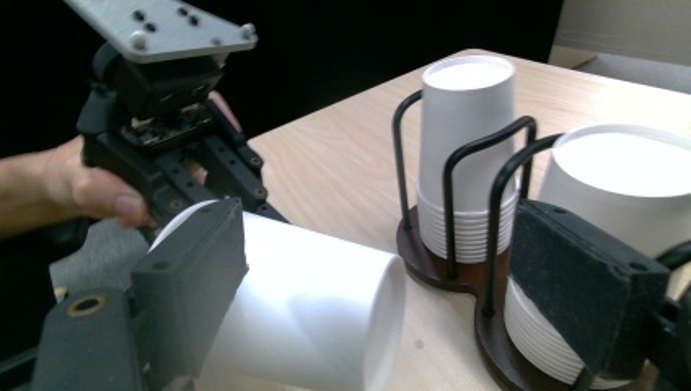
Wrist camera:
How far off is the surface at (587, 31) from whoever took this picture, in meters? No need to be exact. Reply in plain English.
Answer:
Looks like 1.51 metres.
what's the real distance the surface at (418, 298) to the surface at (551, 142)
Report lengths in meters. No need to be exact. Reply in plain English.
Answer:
roughly 0.15 metres
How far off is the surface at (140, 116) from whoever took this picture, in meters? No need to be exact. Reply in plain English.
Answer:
The camera is 0.16 metres from the surface at (140, 116).
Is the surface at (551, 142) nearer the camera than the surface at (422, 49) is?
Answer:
Yes
